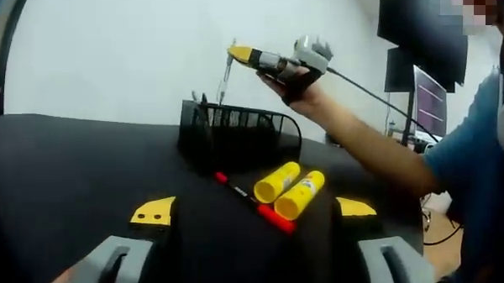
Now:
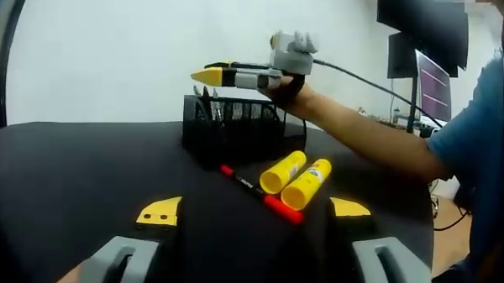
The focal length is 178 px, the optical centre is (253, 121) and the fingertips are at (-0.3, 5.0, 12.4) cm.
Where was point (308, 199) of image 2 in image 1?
[301, 210]
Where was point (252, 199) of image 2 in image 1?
[246, 207]
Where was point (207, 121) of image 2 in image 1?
[203, 126]
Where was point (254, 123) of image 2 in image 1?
[250, 131]
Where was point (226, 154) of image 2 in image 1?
[221, 161]
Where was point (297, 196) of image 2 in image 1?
[290, 207]
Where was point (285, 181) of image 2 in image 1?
[278, 191]
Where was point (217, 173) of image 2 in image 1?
[211, 179]
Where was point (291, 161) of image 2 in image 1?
[285, 172]
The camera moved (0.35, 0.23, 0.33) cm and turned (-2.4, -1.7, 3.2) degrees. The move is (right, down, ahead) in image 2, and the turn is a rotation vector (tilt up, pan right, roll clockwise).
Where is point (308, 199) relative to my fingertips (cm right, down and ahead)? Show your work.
Same point in image 1: (301, 210)
Lens distortion: too large to triangulate
Depth ≈ 16.2 cm
Right of the camera ≈ 5.5 cm
Down from the camera ≈ 7.8 cm
From the fingertips = (right, down, depth) - fingertips = (5.5, 7.8, 16.2) - (-0.3, 5.0, 12.4) = (5.8, 2.8, 3.8) cm
Would closing now pinch that exact spot? no
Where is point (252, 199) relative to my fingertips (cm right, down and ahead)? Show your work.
Same point in image 1: (246, 207)
Lens distortion: small
With the camera's turn undone = (246, 207) rotated by (2.4, 1.7, -3.2) degrees = (256, 198)
Disparity in x = 256 - 252 = 4 px, too small to triangulate
Depth ≈ 17.9 cm
Right of the camera ≈ -0.2 cm
Down from the camera ≈ 8.3 cm
From the fingertips = (right, down, depth) - fingertips = (-0.2, 8.3, 17.9) - (-0.3, 5.0, 12.4) = (0.1, 3.3, 5.5) cm
Would closing now pinch that exact spot? no
